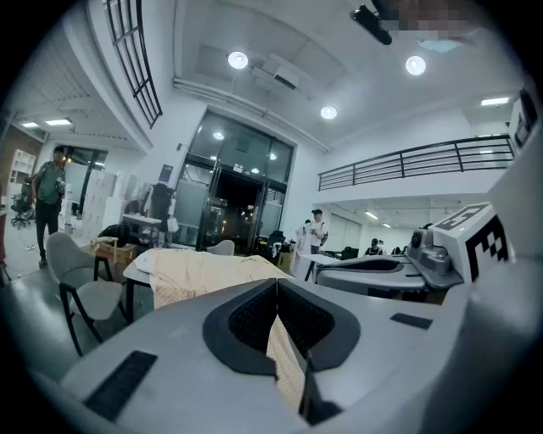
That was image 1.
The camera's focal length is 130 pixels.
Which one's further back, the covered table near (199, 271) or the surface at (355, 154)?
The surface at (355, 154)
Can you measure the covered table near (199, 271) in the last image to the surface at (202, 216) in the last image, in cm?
262 cm
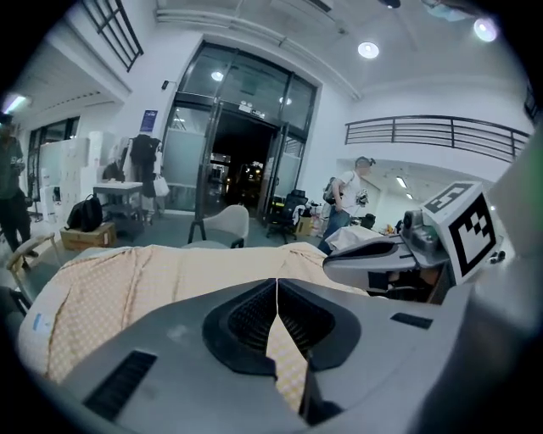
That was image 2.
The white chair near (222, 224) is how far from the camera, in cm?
114 cm
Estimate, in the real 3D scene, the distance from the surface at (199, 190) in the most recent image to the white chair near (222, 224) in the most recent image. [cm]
151 cm
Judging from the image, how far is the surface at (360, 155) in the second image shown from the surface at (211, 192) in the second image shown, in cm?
403 cm
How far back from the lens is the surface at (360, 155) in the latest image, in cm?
300 cm
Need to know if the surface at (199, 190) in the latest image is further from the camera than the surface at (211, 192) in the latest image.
No
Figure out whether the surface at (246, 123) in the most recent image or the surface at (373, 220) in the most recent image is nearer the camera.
The surface at (246, 123) in the most recent image
